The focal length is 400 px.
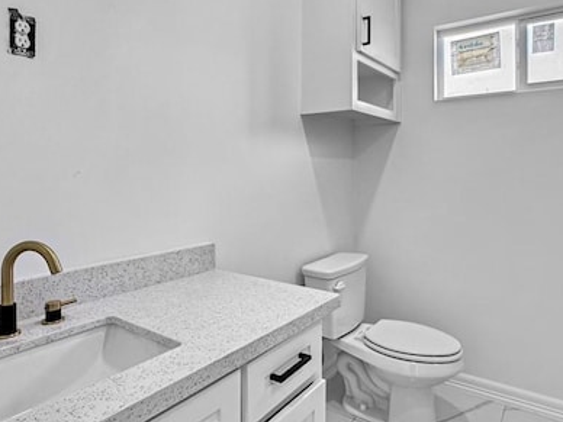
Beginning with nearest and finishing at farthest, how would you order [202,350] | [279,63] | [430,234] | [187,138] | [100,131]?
1. [202,350]
2. [100,131]
3. [187,138]
4. [279,63]
5. [430,234]

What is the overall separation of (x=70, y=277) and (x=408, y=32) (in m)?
2.13

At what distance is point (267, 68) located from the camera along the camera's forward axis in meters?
1.81

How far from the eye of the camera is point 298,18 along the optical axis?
1.98 meters

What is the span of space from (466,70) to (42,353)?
7.49 feet

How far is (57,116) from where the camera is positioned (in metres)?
1.15

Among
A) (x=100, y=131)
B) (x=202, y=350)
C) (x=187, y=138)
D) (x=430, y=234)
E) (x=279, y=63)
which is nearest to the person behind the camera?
(x=202, y=350)

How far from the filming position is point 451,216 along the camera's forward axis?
219 centimetres

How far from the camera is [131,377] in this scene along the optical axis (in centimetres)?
75

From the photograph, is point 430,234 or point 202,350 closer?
point 202,350

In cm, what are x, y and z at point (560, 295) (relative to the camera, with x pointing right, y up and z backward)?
(137, -40, -191)

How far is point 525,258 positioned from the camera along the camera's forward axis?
199 centimetres

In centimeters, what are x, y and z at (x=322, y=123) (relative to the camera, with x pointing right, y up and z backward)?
(24, 49, -220)

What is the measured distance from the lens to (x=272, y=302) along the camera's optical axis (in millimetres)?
1149

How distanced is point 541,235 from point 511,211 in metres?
0.18

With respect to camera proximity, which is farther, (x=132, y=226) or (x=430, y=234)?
(x=430, y=234)

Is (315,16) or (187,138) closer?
(187,138)

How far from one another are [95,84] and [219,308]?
2.49ft

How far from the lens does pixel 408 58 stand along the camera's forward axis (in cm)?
229

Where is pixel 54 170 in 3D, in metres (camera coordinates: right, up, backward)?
(-0.63, 0.12, -1.15)

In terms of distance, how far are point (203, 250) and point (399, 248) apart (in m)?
1.31

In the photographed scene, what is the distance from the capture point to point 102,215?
126 cm

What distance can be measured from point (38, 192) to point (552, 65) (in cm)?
228
